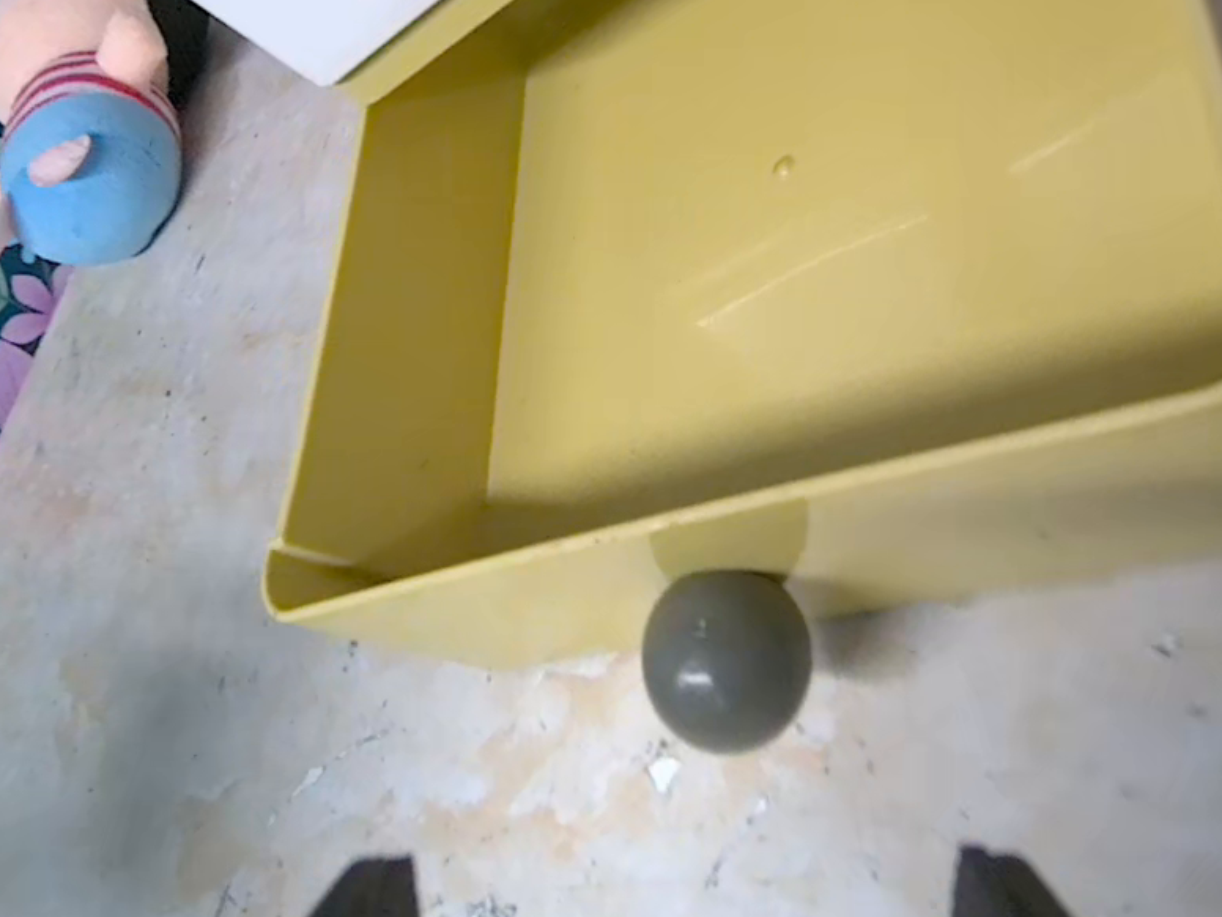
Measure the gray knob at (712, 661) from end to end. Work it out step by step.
Physical size ≈ 2.8 cm
Endpoints: (641, 661), (813, 661)
Size in the image = 813 - 641 = 172 px
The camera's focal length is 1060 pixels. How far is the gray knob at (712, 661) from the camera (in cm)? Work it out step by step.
Distance from the camera = focal length × physical size / size in the image = 1060 × 2.8 / 172 = 17.3 cm
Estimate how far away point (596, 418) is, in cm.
26.0
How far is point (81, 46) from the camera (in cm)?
50.8
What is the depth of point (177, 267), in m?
0.488
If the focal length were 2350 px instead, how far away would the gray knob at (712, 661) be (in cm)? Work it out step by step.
Distance from the camera = focal length × physical size / size in the image = 2350 × 2.8 / 172 = 38.3 cm
